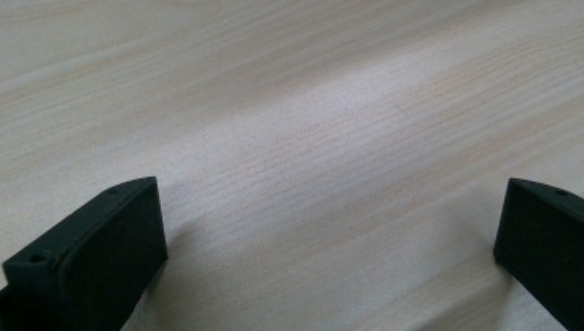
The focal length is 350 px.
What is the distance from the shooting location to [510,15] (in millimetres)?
143

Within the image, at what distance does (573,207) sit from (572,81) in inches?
3.38

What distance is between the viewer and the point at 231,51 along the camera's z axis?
13.6cm

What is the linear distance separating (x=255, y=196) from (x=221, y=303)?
33mm

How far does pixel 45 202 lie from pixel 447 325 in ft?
0.413

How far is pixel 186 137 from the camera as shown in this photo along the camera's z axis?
0.119 meters

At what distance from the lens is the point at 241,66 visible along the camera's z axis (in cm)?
13.3

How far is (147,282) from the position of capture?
0.079 metres

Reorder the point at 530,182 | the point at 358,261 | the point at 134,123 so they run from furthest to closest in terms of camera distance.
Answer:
the point at 134,123, the point at 358,261, the point at 530,182

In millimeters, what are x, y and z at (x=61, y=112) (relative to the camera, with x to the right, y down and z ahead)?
(-82, -19, 125)

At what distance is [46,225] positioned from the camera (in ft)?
0.351

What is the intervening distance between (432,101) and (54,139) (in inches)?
5.23

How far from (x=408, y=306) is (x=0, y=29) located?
0.183 metres

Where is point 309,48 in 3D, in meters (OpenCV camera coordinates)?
(0.007, -0.046, 0.136)

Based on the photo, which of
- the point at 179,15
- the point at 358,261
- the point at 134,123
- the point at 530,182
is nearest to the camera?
the point at 530,182

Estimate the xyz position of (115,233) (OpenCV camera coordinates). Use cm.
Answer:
(-3.4, 1.3, 6.7)

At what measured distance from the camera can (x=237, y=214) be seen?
10.7 centimetres

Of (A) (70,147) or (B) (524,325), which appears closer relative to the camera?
(B) (524,325)

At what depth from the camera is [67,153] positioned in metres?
0.117

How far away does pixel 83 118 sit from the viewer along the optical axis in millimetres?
123

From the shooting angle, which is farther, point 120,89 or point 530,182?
point 120,89

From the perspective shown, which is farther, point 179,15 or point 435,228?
point 179,15

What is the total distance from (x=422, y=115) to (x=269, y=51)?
0.205 feet
